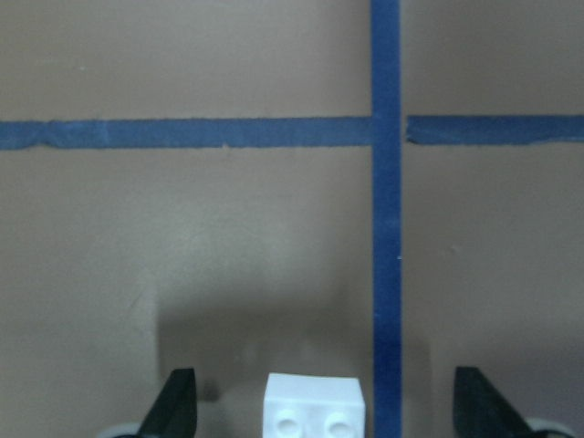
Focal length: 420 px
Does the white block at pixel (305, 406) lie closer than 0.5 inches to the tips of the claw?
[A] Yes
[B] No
[B] No
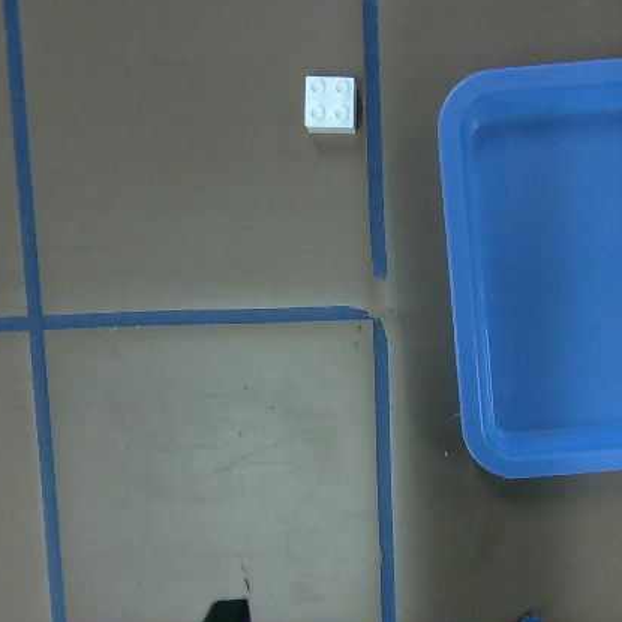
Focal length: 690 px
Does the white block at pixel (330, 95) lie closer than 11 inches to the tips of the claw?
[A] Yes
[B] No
[B] No
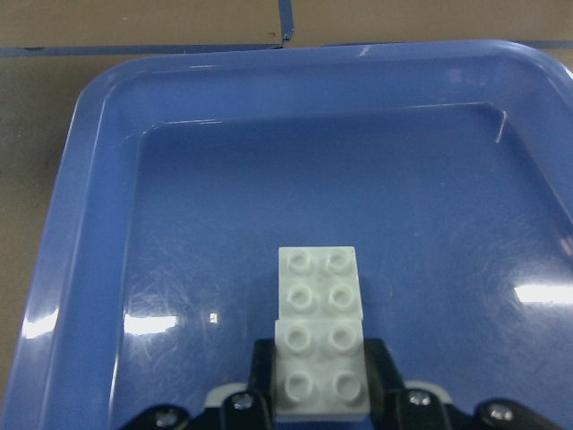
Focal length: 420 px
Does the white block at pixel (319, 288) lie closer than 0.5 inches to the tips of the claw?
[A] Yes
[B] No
[B] No
